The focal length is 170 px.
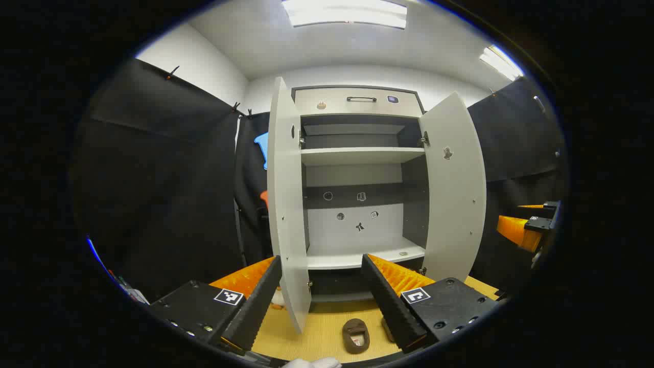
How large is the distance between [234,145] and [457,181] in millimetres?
1573

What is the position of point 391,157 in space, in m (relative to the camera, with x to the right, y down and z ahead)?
(0.296, -0.146, 0.678)

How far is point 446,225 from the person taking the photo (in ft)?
1.351

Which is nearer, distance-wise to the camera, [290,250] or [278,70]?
[290,250]

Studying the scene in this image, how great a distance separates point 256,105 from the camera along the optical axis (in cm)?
189.9

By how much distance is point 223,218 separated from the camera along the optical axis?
3.621 ft

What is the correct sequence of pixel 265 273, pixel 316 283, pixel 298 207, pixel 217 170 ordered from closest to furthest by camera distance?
pixel 265 273, pixel 298 207, pixel 316 283, pixel 217 170

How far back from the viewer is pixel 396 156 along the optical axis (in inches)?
26.10

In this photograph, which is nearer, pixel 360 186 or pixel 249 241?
pixel 360 186

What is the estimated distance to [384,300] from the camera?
0.259 ft

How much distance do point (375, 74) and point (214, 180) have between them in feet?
8.784

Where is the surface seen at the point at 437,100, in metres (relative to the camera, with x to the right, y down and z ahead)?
(1.837, -1.599, 1.866)

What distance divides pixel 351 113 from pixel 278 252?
63.6cm

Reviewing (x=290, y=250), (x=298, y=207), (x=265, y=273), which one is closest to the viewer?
(x=265, y=273)

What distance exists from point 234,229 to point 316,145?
1.072 m

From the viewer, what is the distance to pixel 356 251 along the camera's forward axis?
647 mm

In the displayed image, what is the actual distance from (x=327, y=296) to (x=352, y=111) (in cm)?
92.2

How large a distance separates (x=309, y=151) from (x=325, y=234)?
48.1cm

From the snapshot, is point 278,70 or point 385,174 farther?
point 278,70

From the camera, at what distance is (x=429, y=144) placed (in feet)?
1.692

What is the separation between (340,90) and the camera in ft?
2.075

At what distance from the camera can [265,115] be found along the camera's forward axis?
1.387 meters

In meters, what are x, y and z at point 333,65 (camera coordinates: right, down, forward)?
(0.135, -2.201, 1.940)
